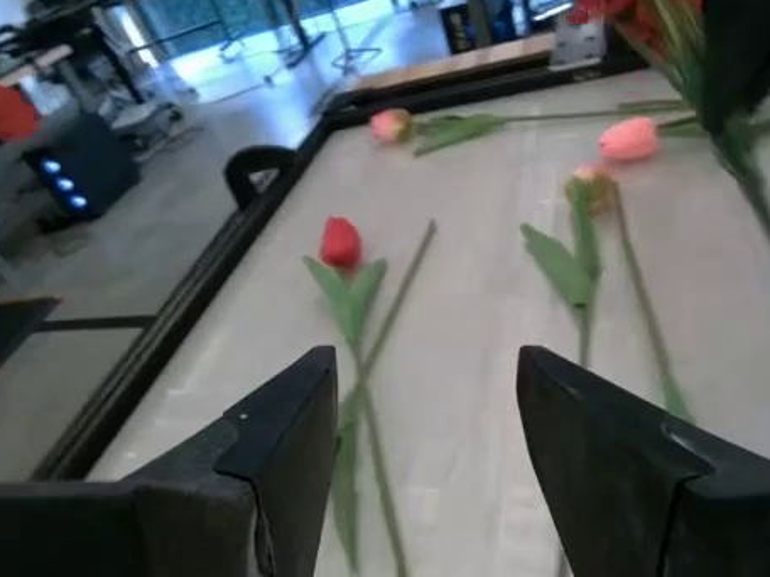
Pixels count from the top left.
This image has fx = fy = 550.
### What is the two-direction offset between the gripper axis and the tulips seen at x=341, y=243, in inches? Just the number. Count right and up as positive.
[-1.6, -2.7]

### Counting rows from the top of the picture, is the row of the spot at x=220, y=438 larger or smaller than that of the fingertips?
larger

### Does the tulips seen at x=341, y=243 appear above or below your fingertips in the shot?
above

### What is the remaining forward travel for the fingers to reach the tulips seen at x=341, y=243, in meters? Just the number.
0.324

